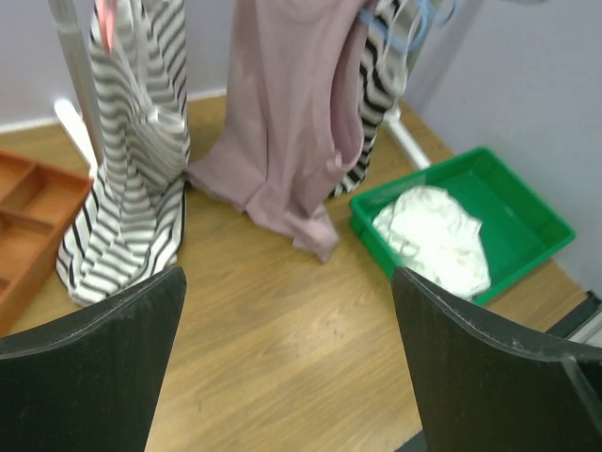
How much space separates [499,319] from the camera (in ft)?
0.296

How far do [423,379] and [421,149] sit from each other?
0.763 m

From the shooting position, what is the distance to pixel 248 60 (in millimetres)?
492

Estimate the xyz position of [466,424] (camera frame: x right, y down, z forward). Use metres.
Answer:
(0.037, 0.044, 0.084)

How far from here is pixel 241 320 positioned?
1.687 feet

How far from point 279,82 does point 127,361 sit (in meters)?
0.408

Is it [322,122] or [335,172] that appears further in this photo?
[335,172]

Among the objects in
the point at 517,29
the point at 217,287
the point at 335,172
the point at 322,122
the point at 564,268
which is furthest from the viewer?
the point at 564,268

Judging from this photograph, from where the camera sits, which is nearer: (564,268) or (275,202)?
(275,202)

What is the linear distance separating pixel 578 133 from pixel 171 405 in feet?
2.553

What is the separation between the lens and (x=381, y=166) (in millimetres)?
750

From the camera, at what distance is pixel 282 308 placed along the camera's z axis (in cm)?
53.7

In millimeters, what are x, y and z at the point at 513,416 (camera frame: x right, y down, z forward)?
(38, 33, 65)

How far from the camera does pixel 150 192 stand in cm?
55.3

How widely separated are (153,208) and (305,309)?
0.274 meters

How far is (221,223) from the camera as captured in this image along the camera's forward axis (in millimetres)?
595

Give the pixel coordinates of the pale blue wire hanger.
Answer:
[419,35]

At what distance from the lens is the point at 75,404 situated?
7.9cm
